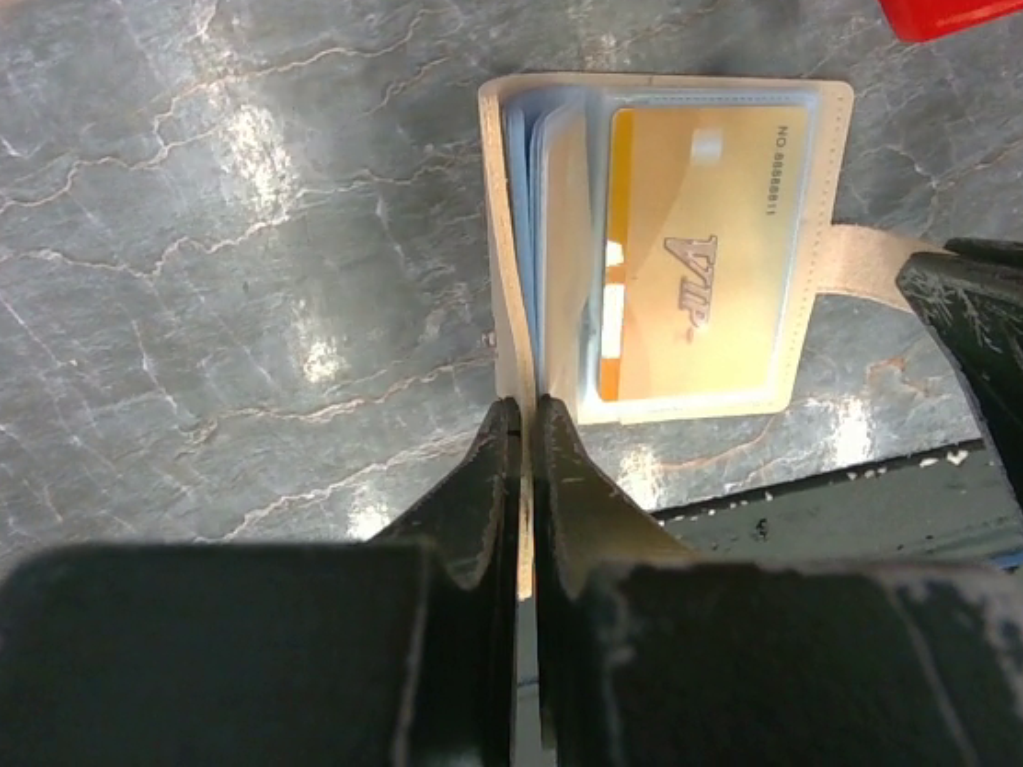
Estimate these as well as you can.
Prompt: how long is the thing, the yellow card
Report lengths in cm. Round it.
Response: 9 centimeters

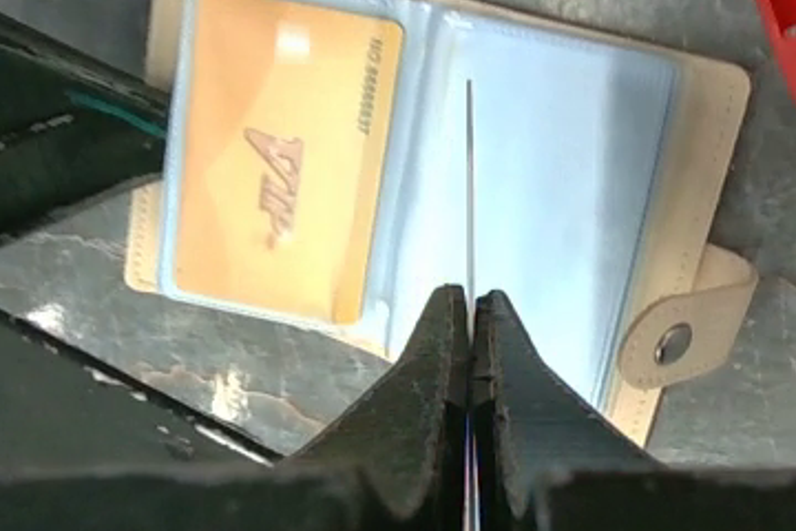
Prompt: how long is the thing, the orange-gold credit card
Report lengths in cm. Round it.
Response: 8 centimeters

